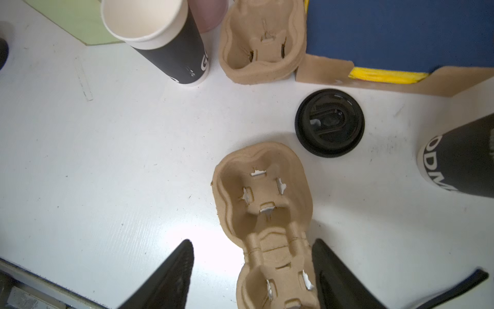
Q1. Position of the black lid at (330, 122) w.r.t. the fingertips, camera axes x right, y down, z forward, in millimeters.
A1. (100, -83, 128)

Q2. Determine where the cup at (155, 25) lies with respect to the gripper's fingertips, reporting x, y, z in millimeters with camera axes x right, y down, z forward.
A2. (-93, -162, 71)

